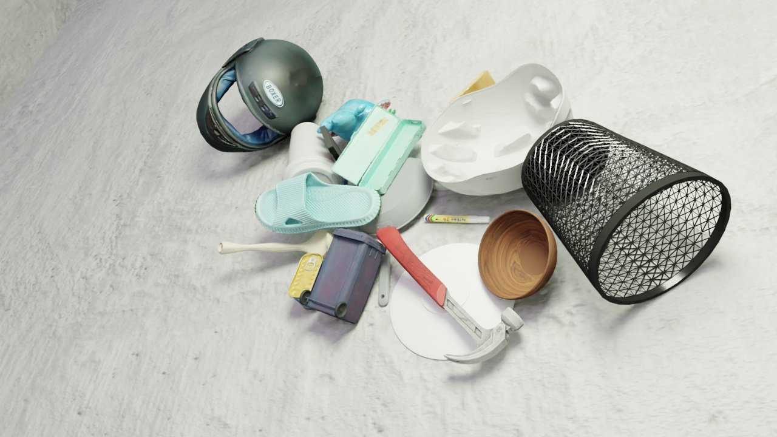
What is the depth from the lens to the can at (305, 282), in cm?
109.7
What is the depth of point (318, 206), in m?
1.083
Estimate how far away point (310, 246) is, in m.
1.125
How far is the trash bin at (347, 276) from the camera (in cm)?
103.3
